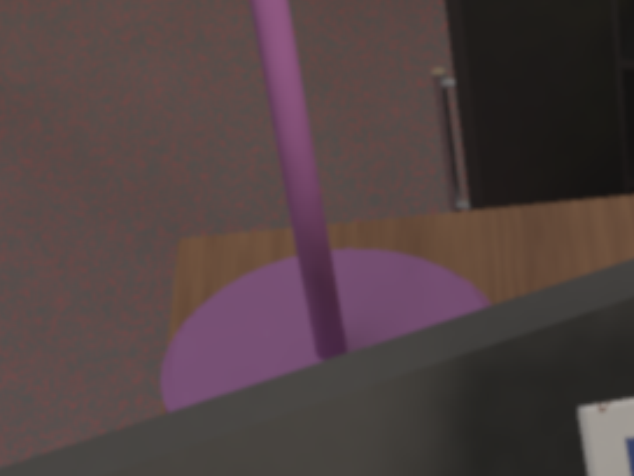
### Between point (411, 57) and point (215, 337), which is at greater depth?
point (411, 57)

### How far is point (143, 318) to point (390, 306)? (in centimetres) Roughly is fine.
154 cm

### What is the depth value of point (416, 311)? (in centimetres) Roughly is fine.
91 cm

